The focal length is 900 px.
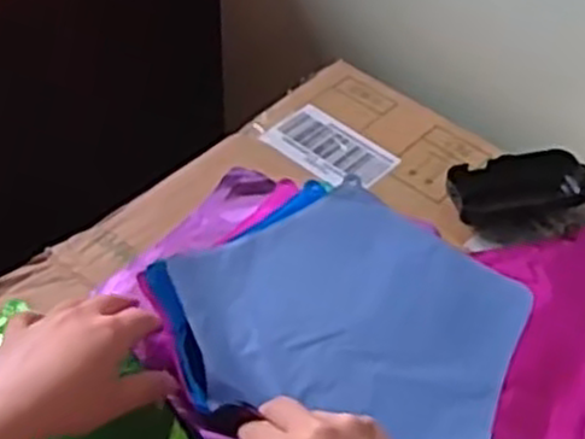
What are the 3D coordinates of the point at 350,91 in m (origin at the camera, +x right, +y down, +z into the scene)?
(0.051, -0.113, 0.794)

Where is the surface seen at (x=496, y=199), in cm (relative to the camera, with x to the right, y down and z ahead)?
(15.7, -1.5, 69.1)

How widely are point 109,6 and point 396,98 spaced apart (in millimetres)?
406

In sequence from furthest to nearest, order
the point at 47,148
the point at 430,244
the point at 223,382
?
the point at 47,148 > the point at 430,244 > the point at 223,382

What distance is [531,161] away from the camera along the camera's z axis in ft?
2.305

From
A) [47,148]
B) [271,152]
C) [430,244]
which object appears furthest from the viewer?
[47,148]

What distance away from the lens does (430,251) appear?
25.63 inches

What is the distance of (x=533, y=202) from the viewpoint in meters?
0.691

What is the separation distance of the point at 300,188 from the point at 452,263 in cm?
13.3

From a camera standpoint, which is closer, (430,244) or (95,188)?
(430,244)

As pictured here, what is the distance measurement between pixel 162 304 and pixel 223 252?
69mm

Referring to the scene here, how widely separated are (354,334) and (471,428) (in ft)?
0.328

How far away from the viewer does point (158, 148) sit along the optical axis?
1.070m

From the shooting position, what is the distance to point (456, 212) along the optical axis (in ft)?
2.234

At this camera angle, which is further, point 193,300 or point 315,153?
point 315,153

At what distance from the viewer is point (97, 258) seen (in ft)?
2.128

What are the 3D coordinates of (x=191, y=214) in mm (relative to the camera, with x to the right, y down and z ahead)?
(-76, -4, 681)

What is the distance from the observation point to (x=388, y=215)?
0.675 m

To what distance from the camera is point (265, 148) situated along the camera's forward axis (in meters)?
0.733

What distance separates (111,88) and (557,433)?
2.231 feet

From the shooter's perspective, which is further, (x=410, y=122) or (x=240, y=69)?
(x=240, y=69)

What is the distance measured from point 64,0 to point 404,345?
0.624m

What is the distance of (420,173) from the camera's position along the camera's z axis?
72.0cm
